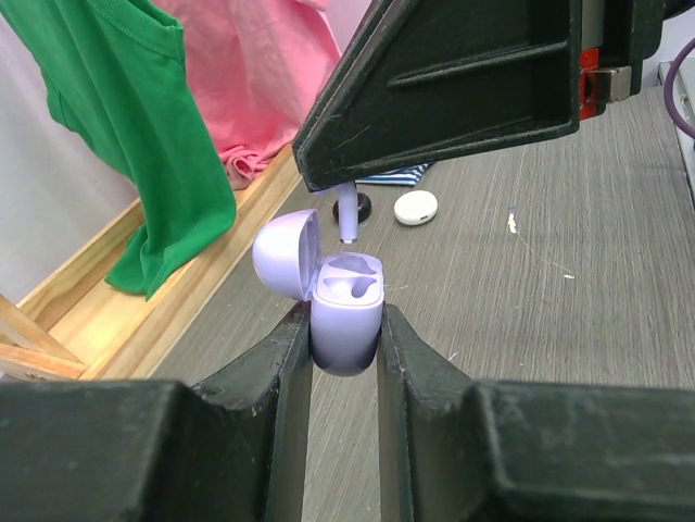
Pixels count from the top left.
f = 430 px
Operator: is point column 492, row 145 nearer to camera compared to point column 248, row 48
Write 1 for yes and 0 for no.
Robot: 1
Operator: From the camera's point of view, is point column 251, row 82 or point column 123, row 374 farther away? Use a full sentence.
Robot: Out of point column 123, row 374 and point column 251, row 82, the one further from the camera is point column 251, row 82.
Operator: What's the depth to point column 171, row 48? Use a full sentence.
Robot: The z-distance from the camera to point column 171, row 48 is 36.9 centimeters.
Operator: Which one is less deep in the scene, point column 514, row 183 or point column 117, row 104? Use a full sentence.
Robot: Point column 514, row 183 and point column 117, row 104 differ in depth, and the closer of them is point column 117, row 104.
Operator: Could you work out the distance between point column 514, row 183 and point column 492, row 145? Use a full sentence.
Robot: Point column 492, row 145 lies at a distance from point column 514, row 183 of about 39.4 centimeters.
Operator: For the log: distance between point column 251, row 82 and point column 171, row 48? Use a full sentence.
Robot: Between point column 251, row 82 and point column 171, row 48, the distance is 26.4 centimeters.
